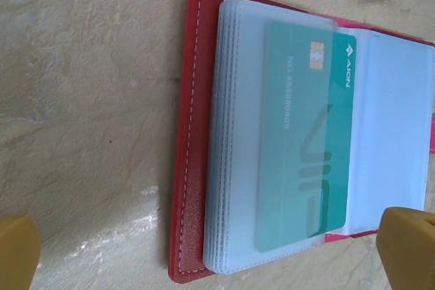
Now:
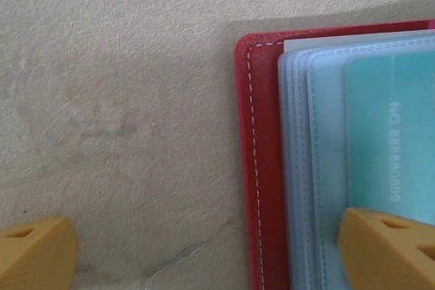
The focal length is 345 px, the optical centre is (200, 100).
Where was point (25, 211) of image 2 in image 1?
[110, 141]
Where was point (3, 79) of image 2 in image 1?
[101, 28]
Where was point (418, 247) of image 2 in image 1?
on the gripper
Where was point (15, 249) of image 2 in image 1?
on the gripper
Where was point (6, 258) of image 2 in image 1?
on the gripper
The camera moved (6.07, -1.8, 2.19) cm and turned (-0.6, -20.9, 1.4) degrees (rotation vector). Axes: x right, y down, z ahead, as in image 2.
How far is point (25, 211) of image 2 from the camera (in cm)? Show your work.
In image 1: (110, 141)
Lens distortion: small
With the camera's turn undone = (110, 141) rotated by (0.6, 20.9, -1.4) degrees = (239, 137)
Shift in x = 239 - 25 = 214 px
Pixels from centre = 239 - 200 = 39 px
Depth = (focal length · move right - pixels from centre · move ahead) / shift = (345 · 6.07 - 39 · 2.19) / 214 = (2094.15 - 85.41) / 214 = 2008.74 / 214 = 9.4 cm
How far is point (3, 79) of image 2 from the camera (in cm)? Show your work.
In image 1: (101, 28)
Lens distortion: small
With the camera's turn undone = (101, 28) rotated by (0.6, 20.9, -1.4) degrees = (228, 28)
Shift in x = 228 - 3 = 225 px
Pixels from centre = 228 - 200 = 28 px
Depth = (focal length · move right - pixels from centre · move ahead) / shift = (345 · 6.07 - 28 · 2.19) / 225 = (2094.15 - 61.32) / 225 = 2032.83 / 225 = 9.0 cm
